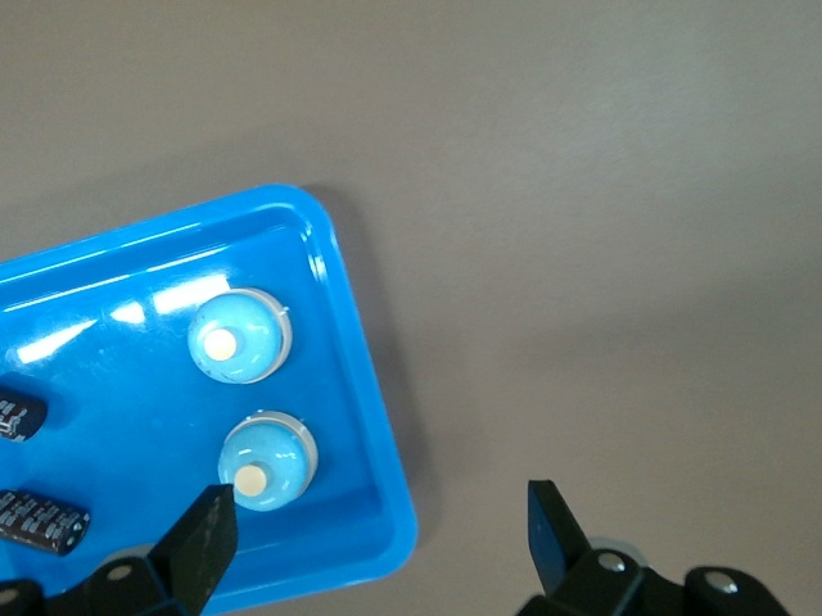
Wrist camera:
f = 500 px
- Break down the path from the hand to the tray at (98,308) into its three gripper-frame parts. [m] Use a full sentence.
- Getting the fingertips onto the tray at (98,308) requires moving 0.21m to the left, 0.04m up and 0.19m forward.
